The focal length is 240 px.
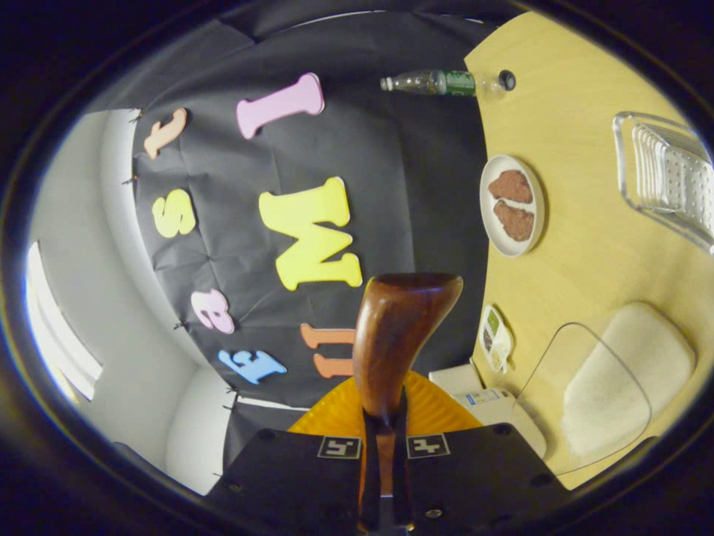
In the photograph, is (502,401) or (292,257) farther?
(292,257)

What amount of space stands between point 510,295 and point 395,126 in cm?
54.3

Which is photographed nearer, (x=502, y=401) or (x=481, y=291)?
(x=502, y=401)

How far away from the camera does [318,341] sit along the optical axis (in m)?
0.829

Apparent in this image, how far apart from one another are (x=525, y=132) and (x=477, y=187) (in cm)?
30.6

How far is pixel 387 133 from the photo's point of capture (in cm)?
52.0

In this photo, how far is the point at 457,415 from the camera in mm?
74

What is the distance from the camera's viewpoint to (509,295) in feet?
1.442

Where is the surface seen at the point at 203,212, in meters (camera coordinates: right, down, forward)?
(-0.547, -0.222, 0.692)

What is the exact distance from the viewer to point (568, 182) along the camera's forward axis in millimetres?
199

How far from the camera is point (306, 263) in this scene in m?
0.727

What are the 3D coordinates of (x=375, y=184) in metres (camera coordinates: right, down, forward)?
(0.044, -0.248, 0.590)

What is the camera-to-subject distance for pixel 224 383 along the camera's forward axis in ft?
3.399

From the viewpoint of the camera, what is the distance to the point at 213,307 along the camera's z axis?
83.8cm

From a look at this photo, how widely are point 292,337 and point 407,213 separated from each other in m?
0.636

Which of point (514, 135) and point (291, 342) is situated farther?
point (291, 342)

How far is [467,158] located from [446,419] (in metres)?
0.653

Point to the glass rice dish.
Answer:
[605, 387]
